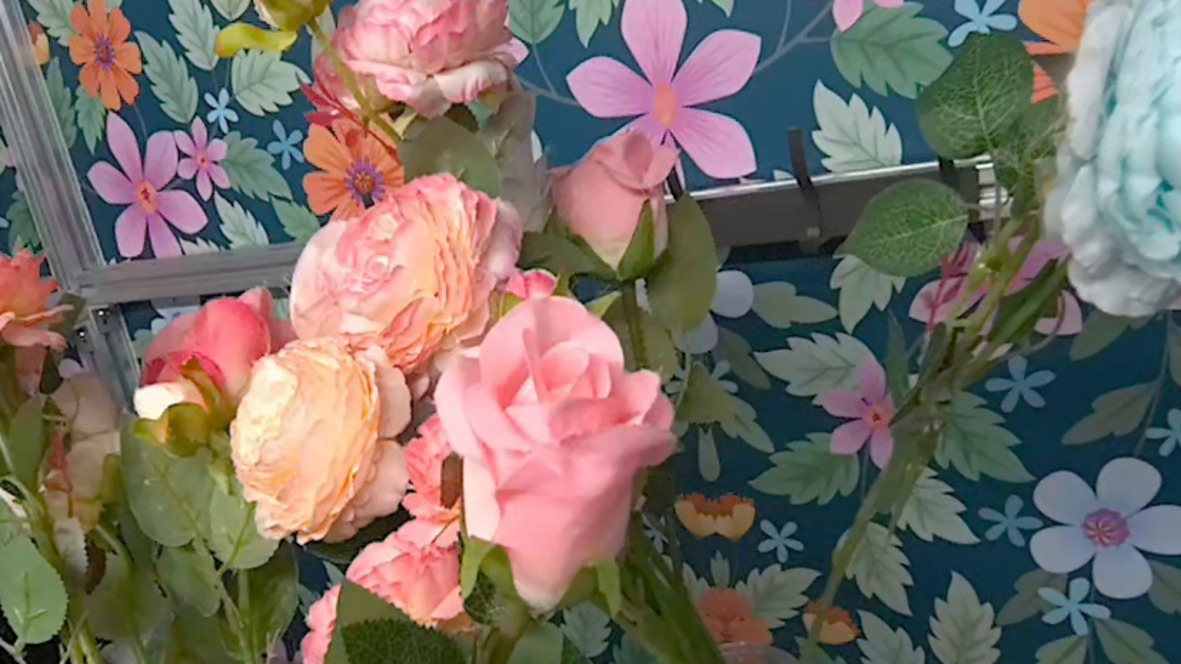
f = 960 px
Q: Before I do anything, I need to know how wide the pink rose at pixel x=558, y=422 is.
[A] 3 cm
[B] 5 cm
A: [B] 5 cm
Q: From the camera, how far is the pink rose at pixel x=558, y=422?
[A] 20 cm
[B] 10 cm
[C] 39 cm
[D] 76 cm
A: [A] 20 cm
